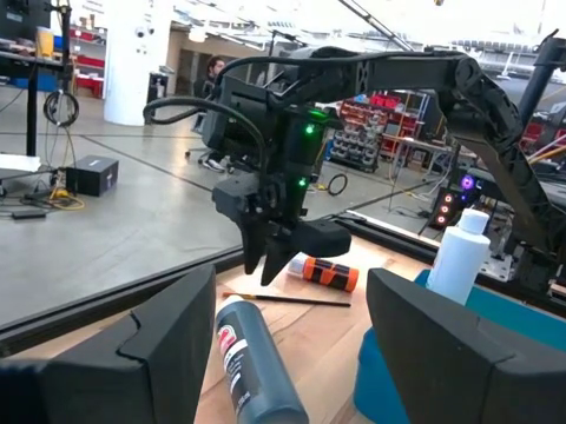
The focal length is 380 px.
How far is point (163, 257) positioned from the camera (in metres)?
2.330

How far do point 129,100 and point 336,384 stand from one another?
5429 mm

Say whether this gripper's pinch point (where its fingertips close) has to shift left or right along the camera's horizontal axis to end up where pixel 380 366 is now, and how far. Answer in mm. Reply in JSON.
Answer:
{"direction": "right", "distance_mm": 78}

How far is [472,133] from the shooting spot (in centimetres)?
54.0

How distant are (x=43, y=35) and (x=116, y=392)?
326.0 cm

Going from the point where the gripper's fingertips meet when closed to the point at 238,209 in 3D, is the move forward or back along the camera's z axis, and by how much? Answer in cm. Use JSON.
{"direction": "forward", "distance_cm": 27.8}

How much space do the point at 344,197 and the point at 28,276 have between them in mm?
3211

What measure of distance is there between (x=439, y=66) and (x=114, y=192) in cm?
321.7

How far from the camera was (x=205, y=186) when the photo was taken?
3.882 metres

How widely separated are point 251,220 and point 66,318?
0.206m

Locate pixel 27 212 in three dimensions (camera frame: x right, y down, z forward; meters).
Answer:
(-1.735, 0.003, 2.471)

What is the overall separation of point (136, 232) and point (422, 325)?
2.718 metres

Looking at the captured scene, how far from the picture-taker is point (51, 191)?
9.412ft

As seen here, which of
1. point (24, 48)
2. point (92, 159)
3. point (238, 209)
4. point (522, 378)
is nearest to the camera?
point (522, 378)

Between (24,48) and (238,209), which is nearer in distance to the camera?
(238,209)

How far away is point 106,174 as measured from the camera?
3226mm

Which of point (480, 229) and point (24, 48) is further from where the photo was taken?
point (24, 48)

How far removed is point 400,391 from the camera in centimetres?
9.0

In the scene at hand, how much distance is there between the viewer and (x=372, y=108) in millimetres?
5115

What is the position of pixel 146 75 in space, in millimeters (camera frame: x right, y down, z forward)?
(-1836, -1834, 5035)

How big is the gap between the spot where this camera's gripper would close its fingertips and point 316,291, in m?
0.437

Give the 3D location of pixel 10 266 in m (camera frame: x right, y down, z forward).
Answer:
(-1.428, 0.287, 1.890)

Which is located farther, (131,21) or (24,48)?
(131,21)

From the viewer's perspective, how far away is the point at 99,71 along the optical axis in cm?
505.2

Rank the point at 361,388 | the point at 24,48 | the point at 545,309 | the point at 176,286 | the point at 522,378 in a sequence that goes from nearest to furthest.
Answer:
the point at 522,378 → the point at 176,286 → the point at 361,388 → the point at 545,309 → the point at 24,48

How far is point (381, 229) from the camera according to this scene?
869 mm

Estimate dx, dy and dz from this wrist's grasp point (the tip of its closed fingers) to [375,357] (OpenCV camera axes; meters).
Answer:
(0.075, 0.102, 0.215)
